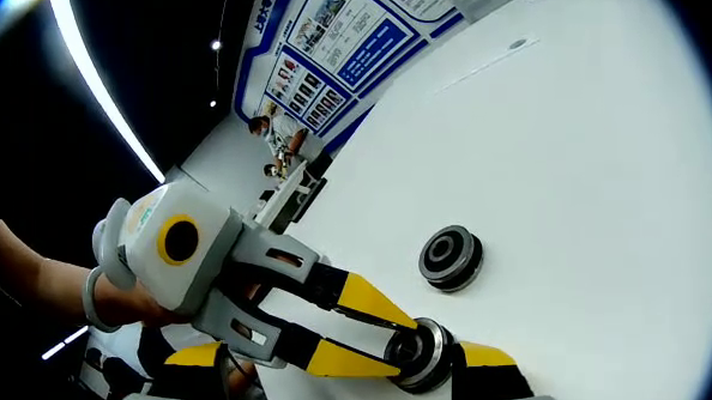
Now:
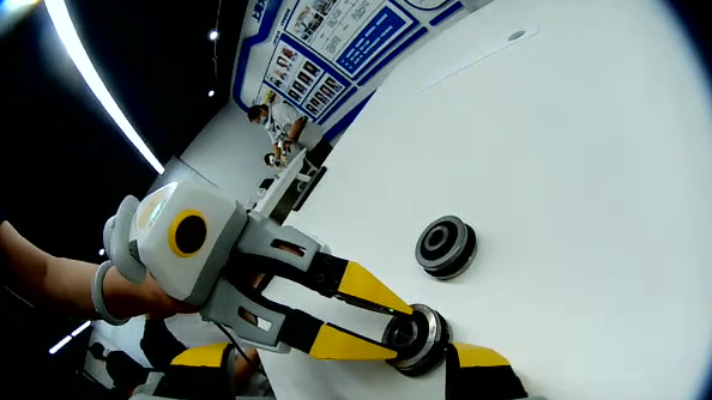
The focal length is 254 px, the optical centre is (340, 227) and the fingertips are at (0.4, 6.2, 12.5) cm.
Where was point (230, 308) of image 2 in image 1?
[223, 320]
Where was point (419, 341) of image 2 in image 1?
[423, 357]
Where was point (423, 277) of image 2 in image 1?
[427, 289]
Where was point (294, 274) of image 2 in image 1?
[291, 286]
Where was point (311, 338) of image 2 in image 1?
[308, 353]
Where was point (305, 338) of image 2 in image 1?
[302, 353]
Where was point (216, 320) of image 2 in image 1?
[208, 332]
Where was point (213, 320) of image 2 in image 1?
[206, 331]
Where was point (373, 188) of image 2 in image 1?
[374, 199]
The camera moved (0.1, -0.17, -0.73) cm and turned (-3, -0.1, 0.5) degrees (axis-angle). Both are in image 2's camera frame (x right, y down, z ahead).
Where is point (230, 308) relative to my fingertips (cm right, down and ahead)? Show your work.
Same point in image 1: (223, 320)
Lens distortion: too large to triangulate
Depth ≈ 14.9 cm
Right of the camera ≈ -7.1 cm
Down from the camera ≈ 5.3 cm
From the fingertips = (right, down, depth) - fingertips = (-7.1, 5.3, 14.9) - (0.4, 6.2, 12.5) = (-7.5, -0.9, 2.4) cm
Between the fingers? no
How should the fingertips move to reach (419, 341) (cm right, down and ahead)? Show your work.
Same point in image 1: (423, 357)
Lens distortion: too large to triangulate
Depth ≈ 12.4 cm
Right of the camera ≈ 4.3 cm
Down from the camera ≈ 6.2 cm
From the fingertips = (right, down, depth) - fingertips = (4.3, 6.2, 12.4) - (0.4, 6.2, 12.5) = (3.9, 0.0, -0.1) cm
Between the fingers? maybe
